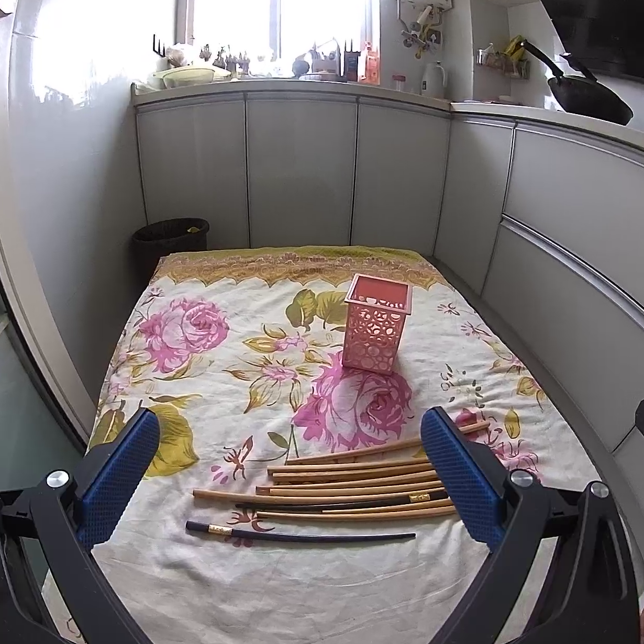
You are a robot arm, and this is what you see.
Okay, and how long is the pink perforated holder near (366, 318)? ~12.0 centimeters
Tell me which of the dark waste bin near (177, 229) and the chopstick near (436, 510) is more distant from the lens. The dark waste bin
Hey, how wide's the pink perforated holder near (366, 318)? ~6.7 centimeters
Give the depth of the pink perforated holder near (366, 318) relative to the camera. ~36.8 centimeters
